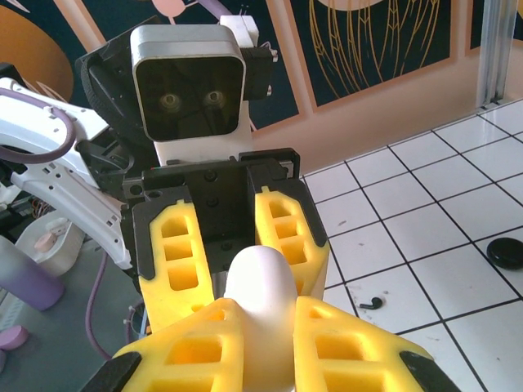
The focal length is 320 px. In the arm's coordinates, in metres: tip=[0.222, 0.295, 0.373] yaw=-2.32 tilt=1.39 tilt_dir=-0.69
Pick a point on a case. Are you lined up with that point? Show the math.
Case: pixel (260, 310)
Spot straight below the gripper: (268, 318)
Offset right in the picture ≈ 0.000 m
Offset up in the picture ≈ -0.003 m
Picture right, in the arm's axes = (cos(yaw), sin(yaw)) = (cos(-2.32), sin(-2.32)) = (-0.681, -0.732)
Picture up, in the arm's axes = (-sin(yaw), cos(yaw)) = (0.732, -0.681)
Move = offset right × picture right + offset up × picture up = 0.000 × (-0.681, -0.732) + (-0.003) × (0.732, -0.681) = (-0.002, 0.002) m
New position = tip + move = (0.222, 0.295) + (-0.002, 0.002) = (0.220, 0.297) m
Distance to move = √((-0.002)² + 0.002²) = 0.003 m
Lined up (within 0.02 m)? 0.003 < 0.02, so yes
